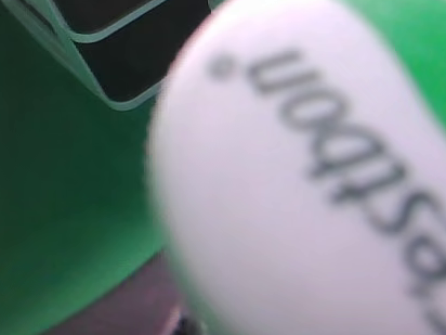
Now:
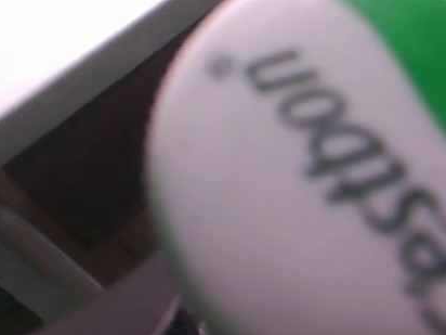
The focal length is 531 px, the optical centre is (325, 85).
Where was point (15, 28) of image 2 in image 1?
out of view
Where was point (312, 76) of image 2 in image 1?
moved
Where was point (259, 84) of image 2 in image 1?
moved
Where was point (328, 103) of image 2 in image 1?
moved
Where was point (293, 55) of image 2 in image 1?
moved
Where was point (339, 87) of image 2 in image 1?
moved
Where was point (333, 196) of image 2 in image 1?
moved
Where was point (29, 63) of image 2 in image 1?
out of view
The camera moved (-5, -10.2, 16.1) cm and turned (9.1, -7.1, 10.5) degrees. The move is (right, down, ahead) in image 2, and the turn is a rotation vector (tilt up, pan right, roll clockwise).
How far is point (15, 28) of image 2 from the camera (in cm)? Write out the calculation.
Match in image 1: out of view, so can't triangulate
Depth by eye ≈ 19.9 cm
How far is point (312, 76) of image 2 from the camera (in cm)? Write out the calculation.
Match in image 1: it moved, so can't triangulate
Depth by eye ≈ 6.6 cm
